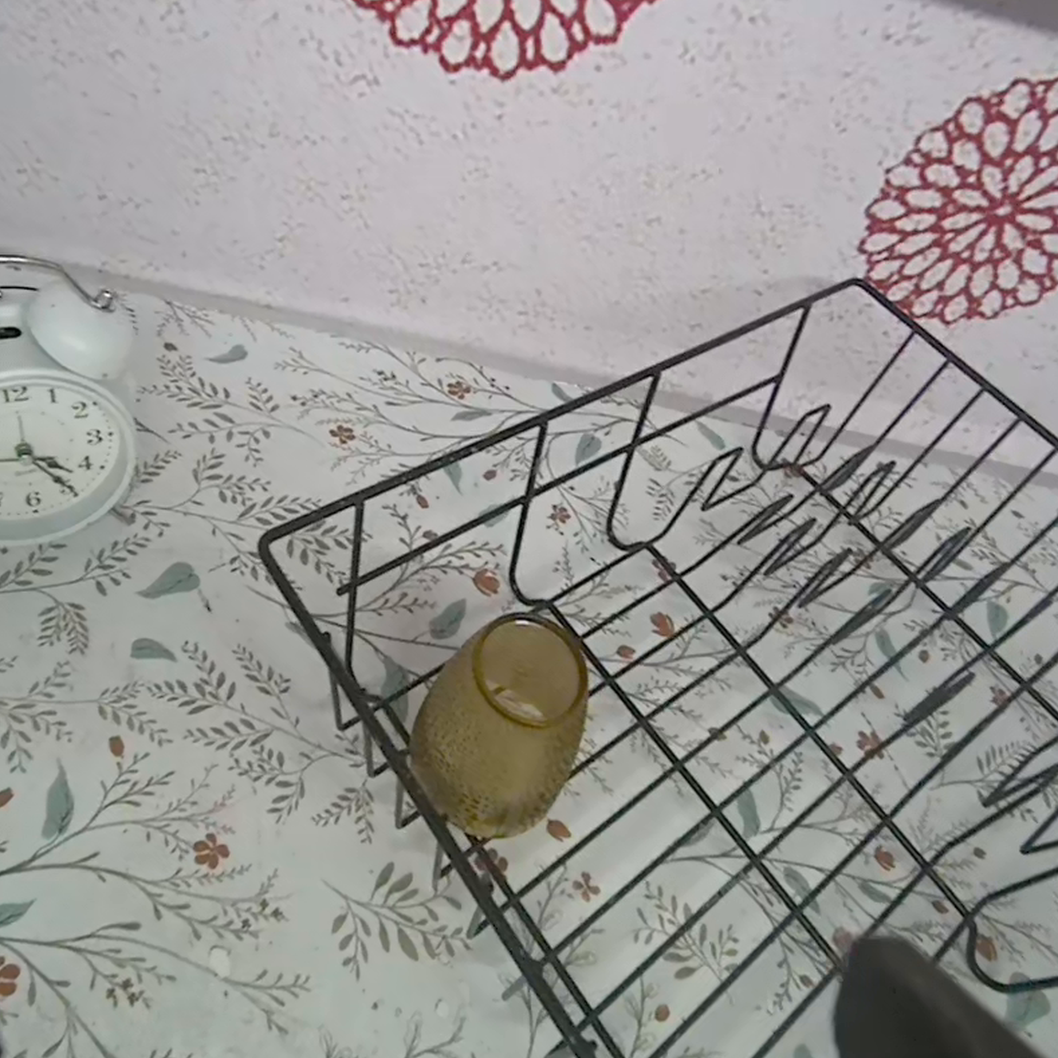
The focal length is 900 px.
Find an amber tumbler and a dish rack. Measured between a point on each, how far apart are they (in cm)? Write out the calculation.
Amber tumbler: pixel (499, 722), depth ≈ 35.0 cm
Dish rack: pixel (955, 722), depth ≈ 51.1 cm
Gap in the image plane ≈ 27.4 cm
Depth gap = 51.1 − 35.0 = 16.1 cm
Total distance = √(gap in the image plane² + depth gap²) = √(27.4² + 16.1²) = 31.8 cm
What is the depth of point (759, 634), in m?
0.517
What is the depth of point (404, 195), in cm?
55.4
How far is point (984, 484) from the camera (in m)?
0.651
